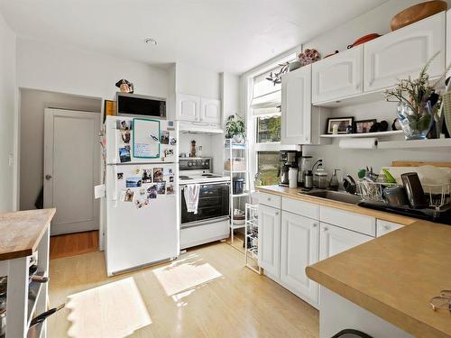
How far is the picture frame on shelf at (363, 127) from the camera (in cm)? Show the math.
Edges: (353, 124), (376, 122)
Actual size ≈ 20.2 cm
Size in pixels = sqrt((376 - 353)^2 + (124 - 122)^2) = 23 px
Focal length ≈ 240 px
Distance from the camera = focal length * actual size / size in pixels = 240 * 20.2 / 23 = 210.8 cm
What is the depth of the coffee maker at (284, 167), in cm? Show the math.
Edges: (290, 150), (288, 184)
Actual size ≈ 38.7 cm
Size in pixels = sqrt((290 - 288)^2 + (184 - 150)^2) = 34 px
Distance from the camera = focal length * actual size / size in pixels = 240 * 38.7 / 34 = 273.2 cm
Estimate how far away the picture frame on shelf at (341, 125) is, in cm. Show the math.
Edges: (326, 126), (353, 125)
Actual size ≈ 25.5 cm
Size in pixels = sqrt((353 - 326)^2 + (126 - 125)^2) = 27 px
Distance from the camera = focal length * actual size / size in pixels = 240 * 25.5 / 27 = 226.7 cm
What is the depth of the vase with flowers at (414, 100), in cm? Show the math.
Edges: (439, 52), (406, 139)
Actual size ≈ 42.6 cm
Size in pixels = sqrt((439 - 406)^2 + (139 - 52)^2) = 93 px
Distance from the camera = focal length * actual size / size in pixels = 240 * 42.6 / 93 = 109.9 cm
